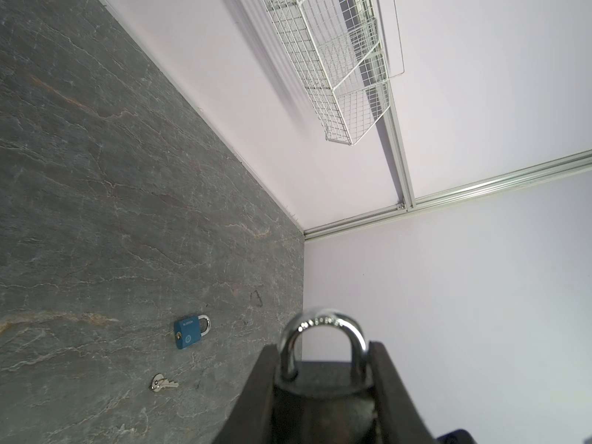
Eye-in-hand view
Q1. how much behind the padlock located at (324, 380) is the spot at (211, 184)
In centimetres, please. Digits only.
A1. 46.7

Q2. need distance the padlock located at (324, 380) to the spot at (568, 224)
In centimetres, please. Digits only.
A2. 88.1

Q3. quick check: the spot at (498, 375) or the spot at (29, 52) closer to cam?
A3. spot at (29, 52)

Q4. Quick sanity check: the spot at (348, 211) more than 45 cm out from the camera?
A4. Yep

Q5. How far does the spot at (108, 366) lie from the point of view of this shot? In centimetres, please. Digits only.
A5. 31.6

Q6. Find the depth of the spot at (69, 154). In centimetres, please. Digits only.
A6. 33.3

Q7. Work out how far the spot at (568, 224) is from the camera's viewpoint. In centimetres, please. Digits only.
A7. 59.6

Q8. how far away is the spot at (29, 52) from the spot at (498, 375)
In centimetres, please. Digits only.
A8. 96.3

